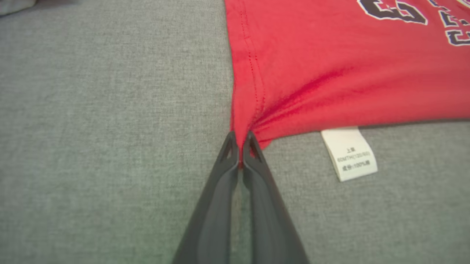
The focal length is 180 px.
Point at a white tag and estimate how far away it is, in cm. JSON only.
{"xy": [350, 154], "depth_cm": 10.1}
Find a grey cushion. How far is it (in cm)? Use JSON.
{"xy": [92, 128], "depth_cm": 9.3}
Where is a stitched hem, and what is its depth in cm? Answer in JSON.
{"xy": [253, 66], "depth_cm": 11.8}
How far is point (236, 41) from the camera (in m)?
0.127
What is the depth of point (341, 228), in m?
0.087
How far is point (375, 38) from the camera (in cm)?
14.0
